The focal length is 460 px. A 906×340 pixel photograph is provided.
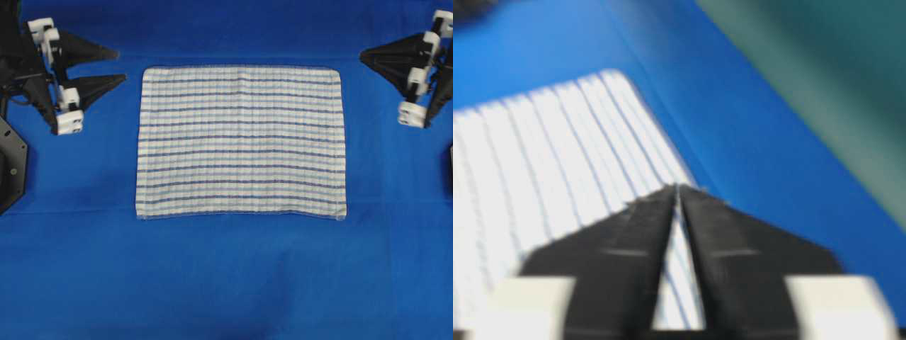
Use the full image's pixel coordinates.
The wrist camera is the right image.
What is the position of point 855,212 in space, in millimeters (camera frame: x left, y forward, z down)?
(-154, 394, 30)

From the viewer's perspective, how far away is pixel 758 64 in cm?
54.7

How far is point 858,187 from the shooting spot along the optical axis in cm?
41.3

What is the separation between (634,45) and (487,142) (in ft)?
0.739

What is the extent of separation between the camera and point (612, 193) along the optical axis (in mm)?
416

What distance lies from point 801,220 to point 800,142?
0.096 meters

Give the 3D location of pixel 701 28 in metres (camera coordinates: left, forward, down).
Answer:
(-0.032, 0.609, -0.197)

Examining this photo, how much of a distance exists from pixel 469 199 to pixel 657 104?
0.697 feet

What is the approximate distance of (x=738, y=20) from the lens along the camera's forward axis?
1.977 feet

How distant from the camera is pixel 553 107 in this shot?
49.7 cm

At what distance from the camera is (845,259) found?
1.194ft

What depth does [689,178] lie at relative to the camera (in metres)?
0.426

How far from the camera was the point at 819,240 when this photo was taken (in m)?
0.377

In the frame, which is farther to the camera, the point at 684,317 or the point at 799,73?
the point at 799,73

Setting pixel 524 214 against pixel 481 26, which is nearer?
pixel 524 214

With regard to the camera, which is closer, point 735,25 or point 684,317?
point 684,317

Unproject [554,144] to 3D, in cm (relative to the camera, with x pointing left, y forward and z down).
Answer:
(12.3, 46.0, -3.2)

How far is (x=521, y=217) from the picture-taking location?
40.0cm

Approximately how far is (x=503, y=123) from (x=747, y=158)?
0.256 metres

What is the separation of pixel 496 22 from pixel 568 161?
309 millimetres

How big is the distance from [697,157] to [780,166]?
8.0cm
